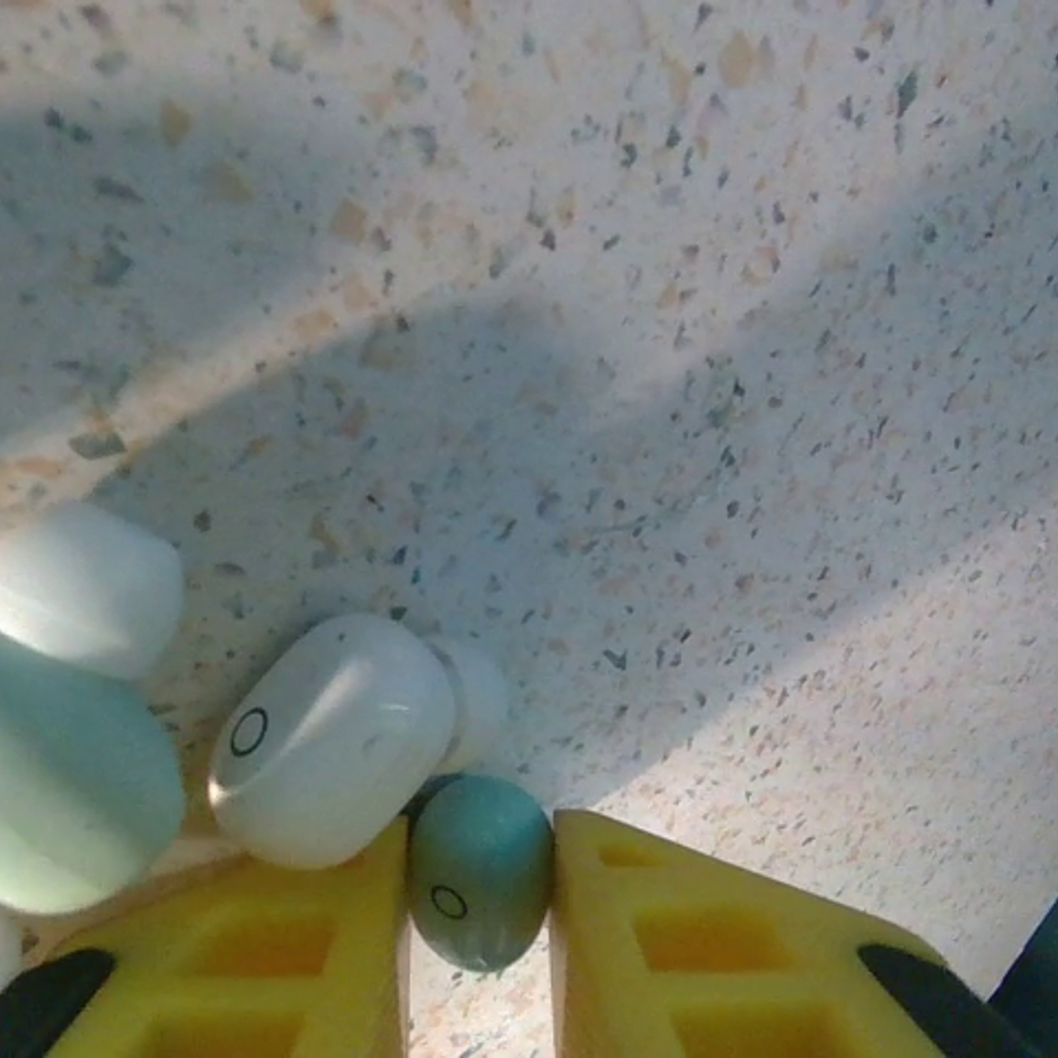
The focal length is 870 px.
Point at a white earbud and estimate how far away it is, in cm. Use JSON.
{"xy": [336, 739], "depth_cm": 6.6}
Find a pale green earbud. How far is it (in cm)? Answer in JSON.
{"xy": [20, 761], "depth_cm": 5.0}
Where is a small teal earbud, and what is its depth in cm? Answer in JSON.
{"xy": [479, 867], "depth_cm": 8.2}
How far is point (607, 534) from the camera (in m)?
0.092
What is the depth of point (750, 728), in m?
0.130
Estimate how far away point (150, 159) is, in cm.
5.2
